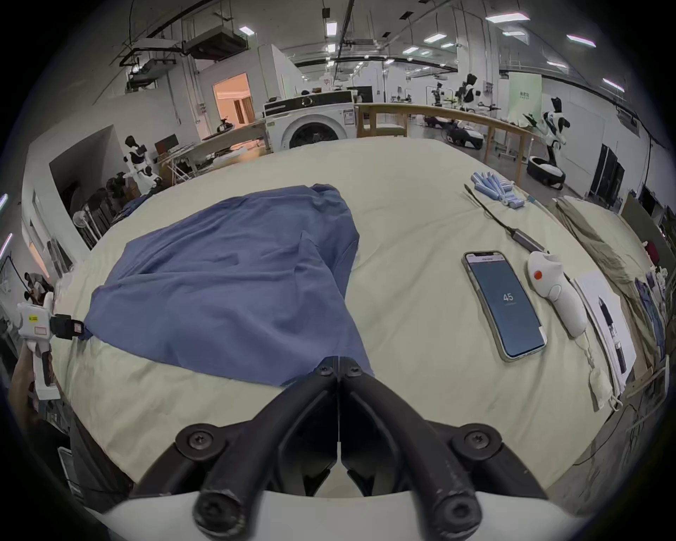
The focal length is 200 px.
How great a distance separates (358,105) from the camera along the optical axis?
989 millimetres

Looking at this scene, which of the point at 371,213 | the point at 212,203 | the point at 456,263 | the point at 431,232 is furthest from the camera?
the point at 212,203

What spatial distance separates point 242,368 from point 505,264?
12.90 inches

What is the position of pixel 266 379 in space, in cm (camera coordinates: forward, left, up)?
(15.0, 6.2, -9.4)

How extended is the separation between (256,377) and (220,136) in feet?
5.146

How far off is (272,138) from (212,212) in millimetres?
1103

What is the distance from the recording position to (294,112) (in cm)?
99.2

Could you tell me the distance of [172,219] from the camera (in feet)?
1.476

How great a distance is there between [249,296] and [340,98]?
1339mm

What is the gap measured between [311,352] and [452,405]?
0.403 ft

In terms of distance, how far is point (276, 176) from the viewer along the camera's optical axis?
0.516 metres

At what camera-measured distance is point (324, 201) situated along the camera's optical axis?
316mm

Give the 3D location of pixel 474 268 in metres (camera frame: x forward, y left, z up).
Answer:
(0.207, -0.165, 0.002)

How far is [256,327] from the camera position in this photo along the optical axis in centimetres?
17.4

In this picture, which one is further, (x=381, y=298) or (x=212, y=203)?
(x=212, y=203)

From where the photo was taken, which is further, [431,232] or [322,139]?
[322,139]

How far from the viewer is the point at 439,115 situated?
995 mm

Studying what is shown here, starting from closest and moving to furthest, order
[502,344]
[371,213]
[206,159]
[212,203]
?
[502,344] → [371,213] → [212,203] → [206,159]

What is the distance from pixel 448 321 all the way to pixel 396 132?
231.8 cm

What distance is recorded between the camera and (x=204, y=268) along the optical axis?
0.800ft

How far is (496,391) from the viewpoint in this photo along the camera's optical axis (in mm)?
116

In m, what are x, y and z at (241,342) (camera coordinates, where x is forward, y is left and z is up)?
(0.170, 0.093, -0.069)
